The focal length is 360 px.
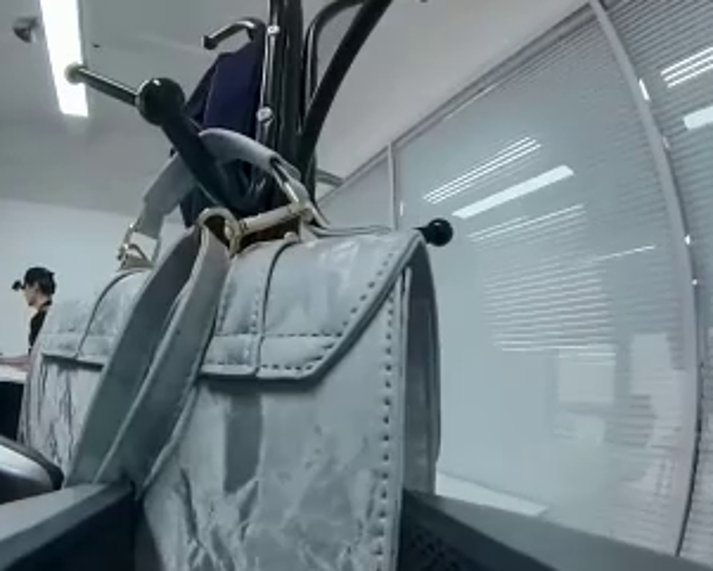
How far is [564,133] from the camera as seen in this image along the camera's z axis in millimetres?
1142

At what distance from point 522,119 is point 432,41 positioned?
27.83 inches

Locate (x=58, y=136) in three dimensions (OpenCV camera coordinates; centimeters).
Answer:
(-261.7, -148.6, 245.5)

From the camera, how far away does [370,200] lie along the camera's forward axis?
1983 millimetres

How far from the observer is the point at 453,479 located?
1.194m

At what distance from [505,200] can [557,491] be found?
0.974m

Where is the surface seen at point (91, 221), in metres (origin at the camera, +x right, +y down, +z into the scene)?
(-2.259, -0.626, 2.554)

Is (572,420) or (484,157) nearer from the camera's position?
(572,420)

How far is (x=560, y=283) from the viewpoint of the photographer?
112.8 centimetres

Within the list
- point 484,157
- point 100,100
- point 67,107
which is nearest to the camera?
point 484,157

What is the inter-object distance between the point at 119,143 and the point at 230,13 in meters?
1.668

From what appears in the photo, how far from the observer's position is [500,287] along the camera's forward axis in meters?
1.297

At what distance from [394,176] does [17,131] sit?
3337mm

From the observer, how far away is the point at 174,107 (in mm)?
141

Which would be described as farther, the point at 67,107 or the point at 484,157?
the point at 67,107

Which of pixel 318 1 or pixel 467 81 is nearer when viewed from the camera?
pixel 467 81

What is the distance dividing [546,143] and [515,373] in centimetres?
77.3

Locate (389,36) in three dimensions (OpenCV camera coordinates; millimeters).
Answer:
(249, -1415, 1917)

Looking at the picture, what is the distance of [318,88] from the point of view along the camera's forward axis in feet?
0.735

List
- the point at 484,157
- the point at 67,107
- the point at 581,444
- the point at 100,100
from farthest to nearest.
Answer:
the point at 100,100 → the point at 67,107 → the point at 484,157 → the point at 581,444

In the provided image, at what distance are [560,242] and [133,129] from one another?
11.184ft

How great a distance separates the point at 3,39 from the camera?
1.452 m

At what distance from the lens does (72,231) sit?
2.450m
